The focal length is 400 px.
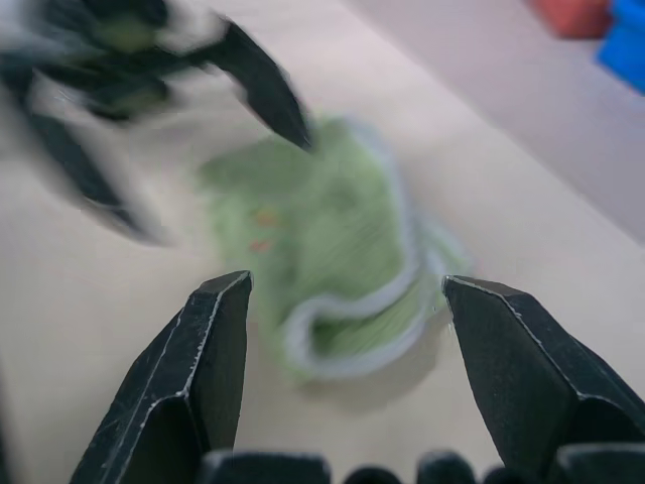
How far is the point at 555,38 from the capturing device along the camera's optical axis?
42.6 cm

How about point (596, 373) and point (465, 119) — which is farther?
point (465, 119)

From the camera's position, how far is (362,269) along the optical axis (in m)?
0.199

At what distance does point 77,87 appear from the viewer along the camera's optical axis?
16.3 centimetres

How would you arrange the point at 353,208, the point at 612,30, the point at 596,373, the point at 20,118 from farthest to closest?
the point at 612,30 > the point at 353,208 > the point at 20,118 > the point at 596,373

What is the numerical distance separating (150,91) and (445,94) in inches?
10.01

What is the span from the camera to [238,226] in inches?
8.75

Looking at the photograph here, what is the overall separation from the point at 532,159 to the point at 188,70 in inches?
10.22

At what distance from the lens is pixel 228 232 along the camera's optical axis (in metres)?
0.226

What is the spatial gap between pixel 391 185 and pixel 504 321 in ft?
0.531

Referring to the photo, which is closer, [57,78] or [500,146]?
[57,78]

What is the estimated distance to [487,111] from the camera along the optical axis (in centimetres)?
34.0

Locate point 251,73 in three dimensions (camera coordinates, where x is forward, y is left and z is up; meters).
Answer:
(0.172, 0.029, 0.073)

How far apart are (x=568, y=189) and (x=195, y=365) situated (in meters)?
0.316

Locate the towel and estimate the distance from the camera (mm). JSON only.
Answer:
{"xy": [333, 227], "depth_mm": 214}

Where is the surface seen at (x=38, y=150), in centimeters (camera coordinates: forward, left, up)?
(13.3, 9.4, 3.1)

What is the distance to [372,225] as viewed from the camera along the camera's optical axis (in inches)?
8.48

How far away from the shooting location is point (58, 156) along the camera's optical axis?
133 mm
